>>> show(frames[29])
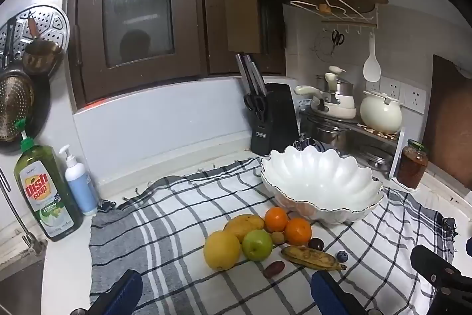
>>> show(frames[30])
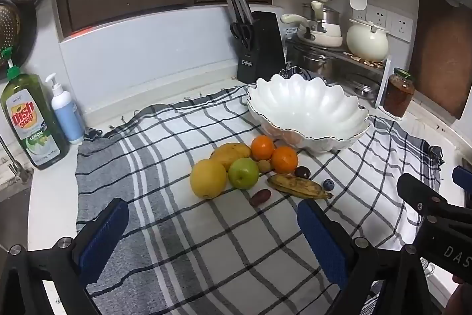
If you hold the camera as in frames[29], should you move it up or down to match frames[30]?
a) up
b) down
b)
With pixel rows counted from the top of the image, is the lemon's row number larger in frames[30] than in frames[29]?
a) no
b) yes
a)
